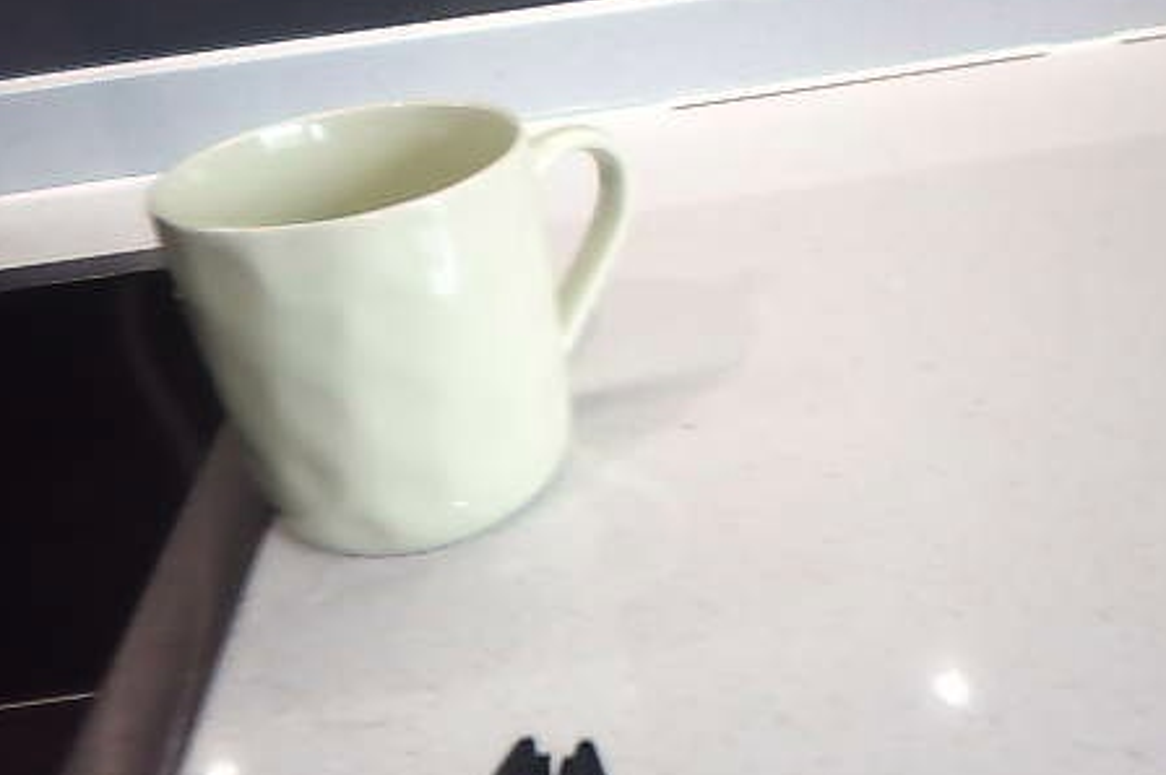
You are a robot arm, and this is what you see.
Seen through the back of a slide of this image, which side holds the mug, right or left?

right

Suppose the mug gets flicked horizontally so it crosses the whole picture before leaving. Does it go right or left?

right

